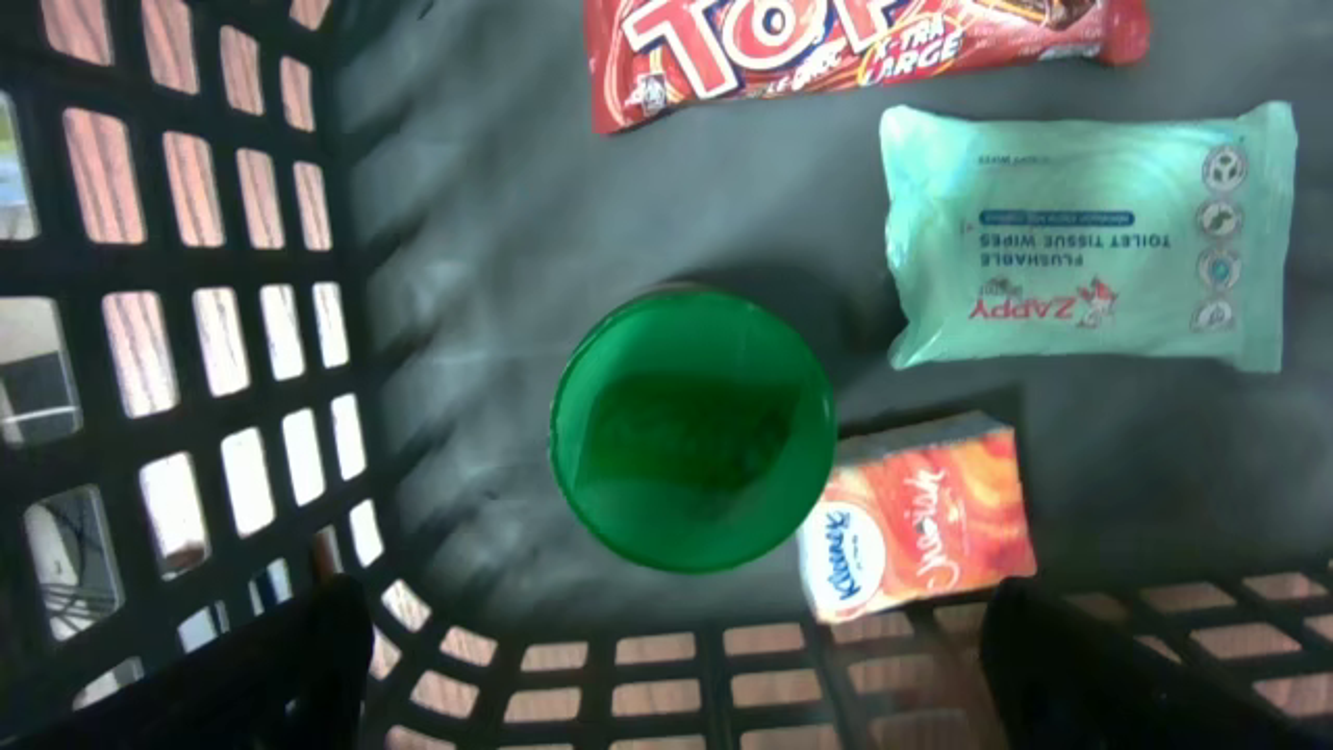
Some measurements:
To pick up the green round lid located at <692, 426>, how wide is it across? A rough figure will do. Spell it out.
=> Sixty-six millimetres
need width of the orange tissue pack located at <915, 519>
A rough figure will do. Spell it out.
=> Seventy-four millimetres
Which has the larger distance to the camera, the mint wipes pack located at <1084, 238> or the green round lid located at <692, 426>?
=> The mint wipes pack
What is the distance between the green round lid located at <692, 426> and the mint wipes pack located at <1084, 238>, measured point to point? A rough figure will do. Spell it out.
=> One hundred forty-six millimetres
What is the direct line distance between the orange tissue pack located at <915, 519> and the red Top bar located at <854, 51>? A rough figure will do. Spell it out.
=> One hundred fifty millimetres
